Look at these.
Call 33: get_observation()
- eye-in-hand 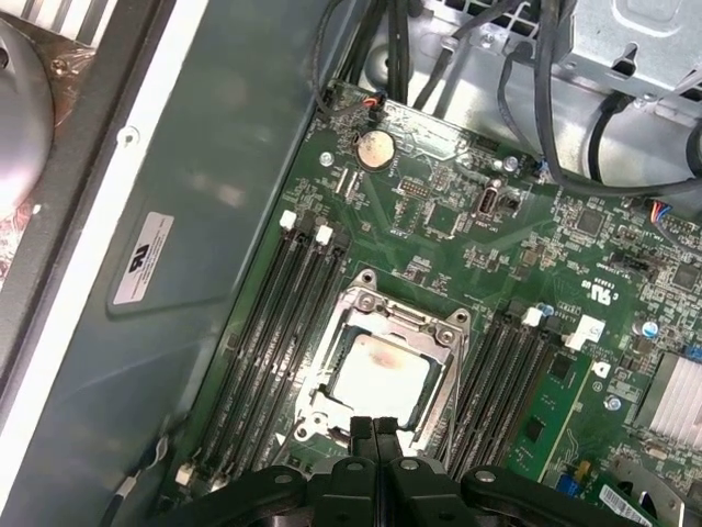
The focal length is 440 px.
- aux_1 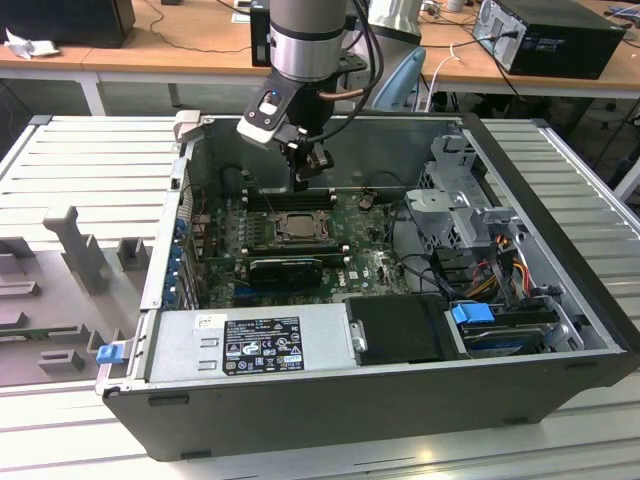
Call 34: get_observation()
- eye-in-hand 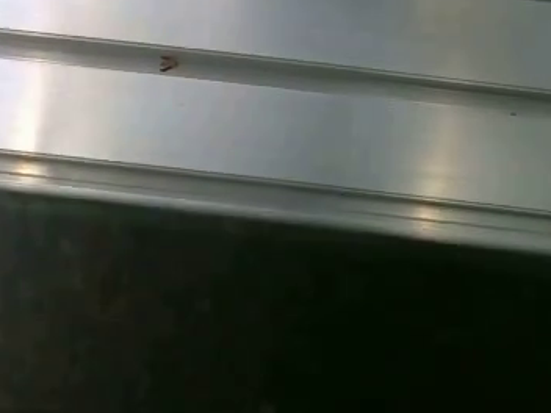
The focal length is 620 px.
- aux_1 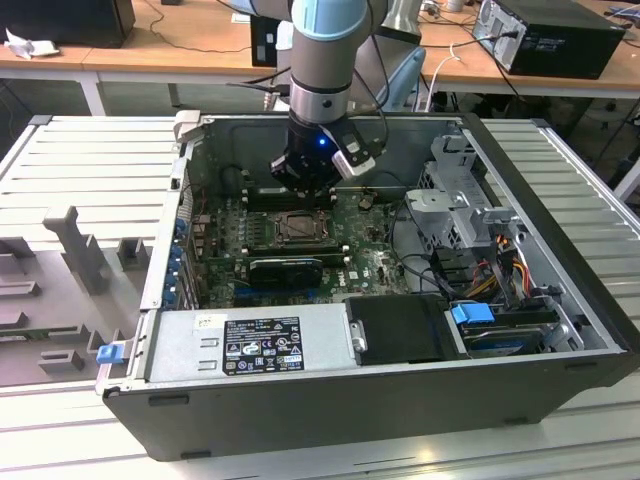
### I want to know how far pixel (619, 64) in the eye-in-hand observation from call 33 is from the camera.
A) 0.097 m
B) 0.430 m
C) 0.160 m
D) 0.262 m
C) 0.160 m

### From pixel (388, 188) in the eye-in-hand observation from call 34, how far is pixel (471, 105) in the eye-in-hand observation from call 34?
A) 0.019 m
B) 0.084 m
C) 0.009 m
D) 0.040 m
D) 0.040 m

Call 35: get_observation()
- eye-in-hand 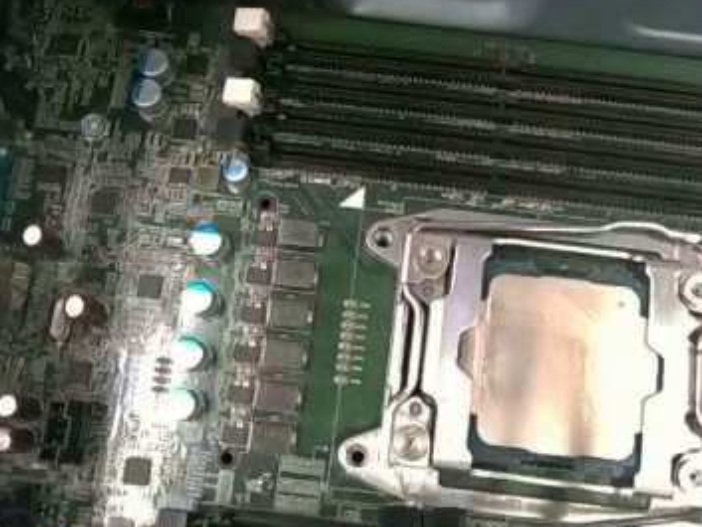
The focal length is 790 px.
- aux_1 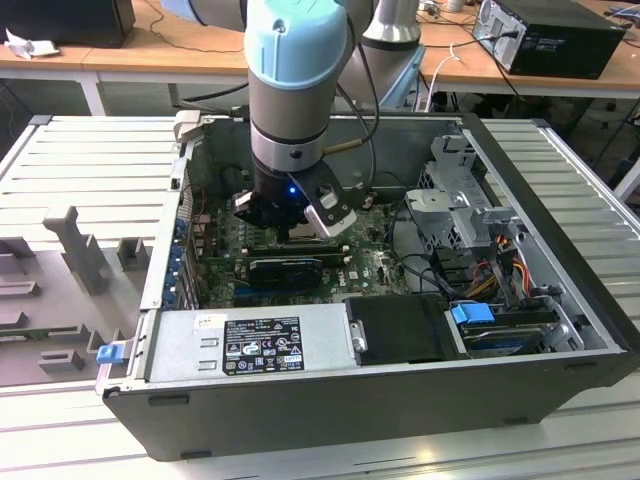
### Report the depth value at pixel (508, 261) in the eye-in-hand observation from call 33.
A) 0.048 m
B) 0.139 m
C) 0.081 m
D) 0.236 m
D) 0.236 m

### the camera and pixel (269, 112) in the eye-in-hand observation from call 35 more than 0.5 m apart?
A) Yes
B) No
B) No

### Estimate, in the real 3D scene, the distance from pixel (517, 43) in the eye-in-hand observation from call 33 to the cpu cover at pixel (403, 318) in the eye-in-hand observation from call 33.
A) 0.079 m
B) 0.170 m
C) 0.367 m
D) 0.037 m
B) 0.170 m

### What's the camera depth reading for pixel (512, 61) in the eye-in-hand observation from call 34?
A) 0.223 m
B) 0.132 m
A) 0.223 m

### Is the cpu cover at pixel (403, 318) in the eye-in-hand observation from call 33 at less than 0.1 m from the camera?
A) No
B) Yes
A) No

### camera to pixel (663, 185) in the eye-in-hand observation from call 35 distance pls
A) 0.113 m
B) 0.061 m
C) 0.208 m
C) 0.208 m

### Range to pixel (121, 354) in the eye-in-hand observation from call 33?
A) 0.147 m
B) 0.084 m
A) 0.147 m

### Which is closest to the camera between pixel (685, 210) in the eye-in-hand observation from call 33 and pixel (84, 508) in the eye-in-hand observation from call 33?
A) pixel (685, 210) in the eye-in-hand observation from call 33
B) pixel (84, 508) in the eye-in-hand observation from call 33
B) pixel (84, 508) in the eye-in-hand observation from call 33

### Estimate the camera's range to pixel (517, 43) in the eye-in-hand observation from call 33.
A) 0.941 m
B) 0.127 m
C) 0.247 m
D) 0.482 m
C) 0.247 m

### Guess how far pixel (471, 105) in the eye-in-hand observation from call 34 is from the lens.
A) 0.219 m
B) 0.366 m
A) 0.219 m

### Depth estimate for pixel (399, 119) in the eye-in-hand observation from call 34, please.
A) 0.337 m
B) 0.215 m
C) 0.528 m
B) 0.215 m

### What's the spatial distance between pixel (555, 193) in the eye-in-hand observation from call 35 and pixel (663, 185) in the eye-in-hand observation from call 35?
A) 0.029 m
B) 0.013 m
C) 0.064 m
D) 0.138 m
A) 0.029 m

